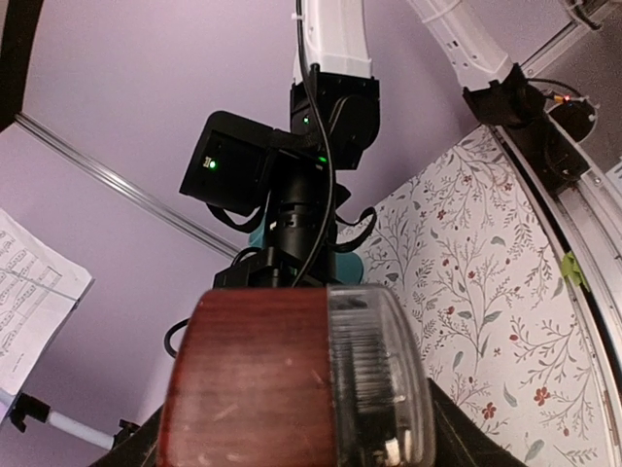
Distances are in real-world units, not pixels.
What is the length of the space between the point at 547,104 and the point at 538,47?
181mm

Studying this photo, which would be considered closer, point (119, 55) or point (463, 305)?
point (463, 305)

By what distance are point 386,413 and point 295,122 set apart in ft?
0.839

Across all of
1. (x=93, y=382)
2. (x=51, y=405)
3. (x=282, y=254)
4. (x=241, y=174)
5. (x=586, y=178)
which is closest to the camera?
(x=282, y=254)

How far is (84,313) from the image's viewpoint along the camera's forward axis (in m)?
0.601

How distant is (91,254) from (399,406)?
82.1cm

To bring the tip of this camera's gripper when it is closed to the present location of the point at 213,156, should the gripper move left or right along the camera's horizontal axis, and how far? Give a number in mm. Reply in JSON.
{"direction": "left", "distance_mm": 67}

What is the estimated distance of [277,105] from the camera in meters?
0.643

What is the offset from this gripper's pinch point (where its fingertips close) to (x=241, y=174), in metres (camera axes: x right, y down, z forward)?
(-0.048, -0.091, 0.140)

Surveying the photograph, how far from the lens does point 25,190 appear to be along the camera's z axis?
625 millimetres

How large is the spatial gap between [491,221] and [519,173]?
0.290ft

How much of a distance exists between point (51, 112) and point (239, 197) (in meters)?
0.838

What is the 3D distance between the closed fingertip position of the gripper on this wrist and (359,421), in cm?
3.9

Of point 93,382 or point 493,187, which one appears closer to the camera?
point 493,187

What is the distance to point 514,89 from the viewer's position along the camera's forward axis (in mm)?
317

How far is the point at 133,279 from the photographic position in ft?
2.375

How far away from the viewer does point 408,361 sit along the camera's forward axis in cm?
7.1

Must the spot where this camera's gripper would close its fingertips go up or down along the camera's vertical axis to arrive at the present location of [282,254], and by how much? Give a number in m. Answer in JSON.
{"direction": "up", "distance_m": 0.037}

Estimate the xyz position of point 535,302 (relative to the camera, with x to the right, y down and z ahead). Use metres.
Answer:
(0.261, 0.083, 0.312)

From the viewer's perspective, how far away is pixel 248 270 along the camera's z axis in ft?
0.634

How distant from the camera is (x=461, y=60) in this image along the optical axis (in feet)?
1.076

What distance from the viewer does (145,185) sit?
0.829 metres

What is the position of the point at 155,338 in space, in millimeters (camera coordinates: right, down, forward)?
(-350, 250, 683)

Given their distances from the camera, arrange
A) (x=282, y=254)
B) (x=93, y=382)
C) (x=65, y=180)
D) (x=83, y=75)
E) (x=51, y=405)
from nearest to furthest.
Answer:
(x=282, y=254)
(x=51, y=405)
(x=93, y=382)
(x=83, y=75)
(x=65, y=180)

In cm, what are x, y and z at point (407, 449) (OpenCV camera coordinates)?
(2.0, 4.4, 5.5)

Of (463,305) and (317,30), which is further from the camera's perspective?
(463,305)

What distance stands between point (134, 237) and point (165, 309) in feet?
0.682
